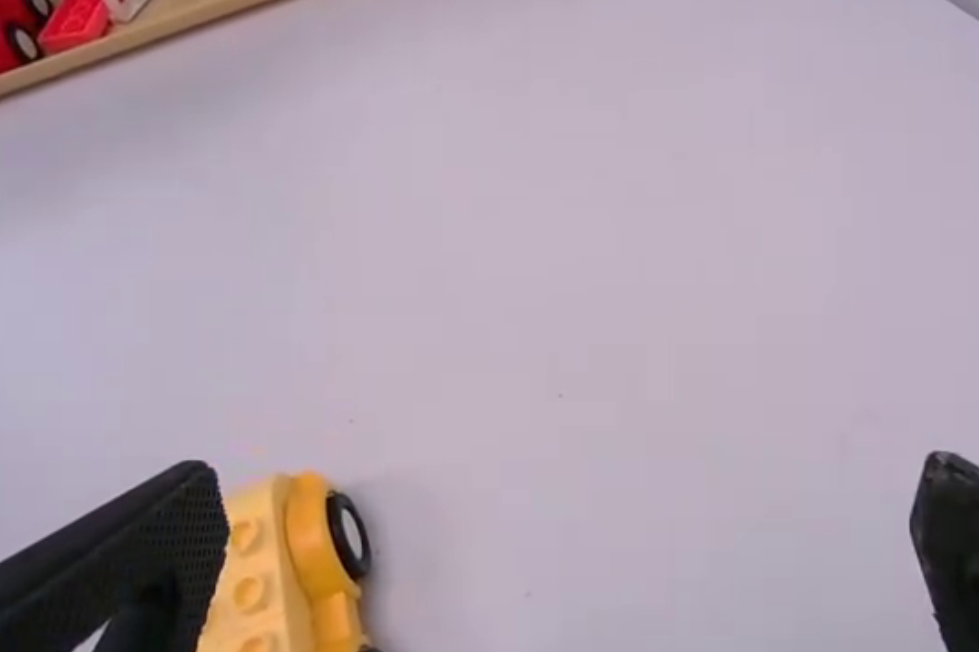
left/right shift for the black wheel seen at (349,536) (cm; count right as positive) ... -6.7
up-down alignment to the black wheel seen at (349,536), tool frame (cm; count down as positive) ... 10.8
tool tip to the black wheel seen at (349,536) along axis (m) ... 0.088
